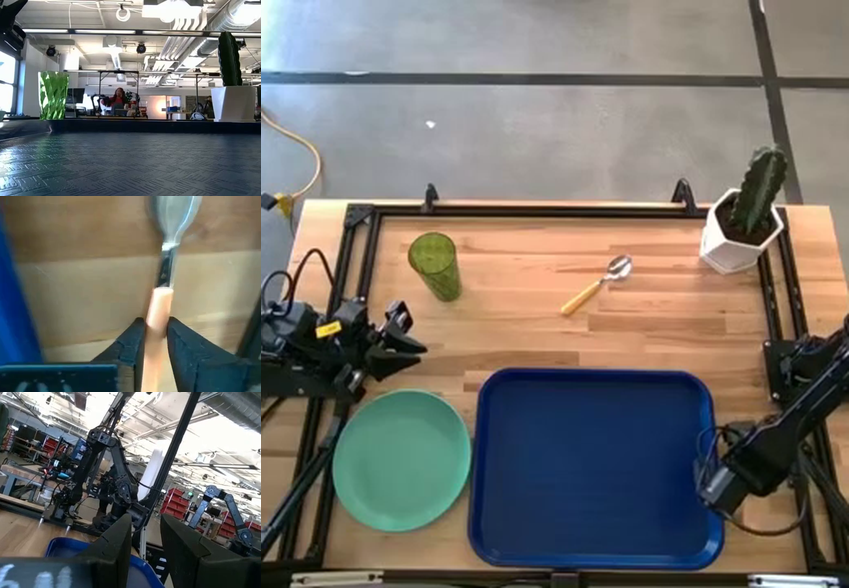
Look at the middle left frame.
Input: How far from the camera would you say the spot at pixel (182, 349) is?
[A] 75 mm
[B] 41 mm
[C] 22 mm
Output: A
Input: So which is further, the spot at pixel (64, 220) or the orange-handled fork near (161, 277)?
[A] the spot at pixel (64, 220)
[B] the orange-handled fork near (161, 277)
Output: B
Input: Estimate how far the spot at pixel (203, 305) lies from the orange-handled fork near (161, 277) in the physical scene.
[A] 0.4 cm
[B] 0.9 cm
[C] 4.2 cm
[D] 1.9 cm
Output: C
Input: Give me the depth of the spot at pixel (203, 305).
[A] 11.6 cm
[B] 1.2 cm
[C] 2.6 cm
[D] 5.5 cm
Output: A
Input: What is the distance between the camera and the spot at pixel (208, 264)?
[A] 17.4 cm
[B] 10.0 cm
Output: B
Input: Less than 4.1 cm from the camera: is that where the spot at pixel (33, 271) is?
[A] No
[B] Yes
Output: A
